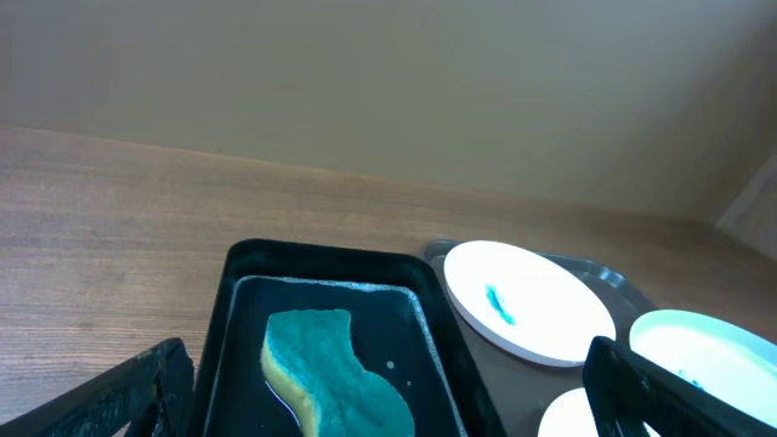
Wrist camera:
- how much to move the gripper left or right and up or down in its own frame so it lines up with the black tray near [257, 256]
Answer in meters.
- Move 0.117 meters to the left and 0.112 meters down.
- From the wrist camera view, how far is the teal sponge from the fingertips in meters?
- Estimated at 0.168 meters.
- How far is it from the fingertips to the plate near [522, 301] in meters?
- Distance is 0.369 meters.
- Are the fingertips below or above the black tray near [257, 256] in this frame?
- The fingertips appear below the black tray near [257, 256] in the frame.
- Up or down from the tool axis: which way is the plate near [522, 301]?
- To aim directly at the plate near [522, 301], the end effector must shift, in its own frame, down.
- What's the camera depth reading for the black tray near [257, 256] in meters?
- The depth is 0.351 meters.
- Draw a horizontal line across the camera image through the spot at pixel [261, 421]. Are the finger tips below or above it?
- The finger tips appear above the spot at pixel [261, 421] in the camera image.
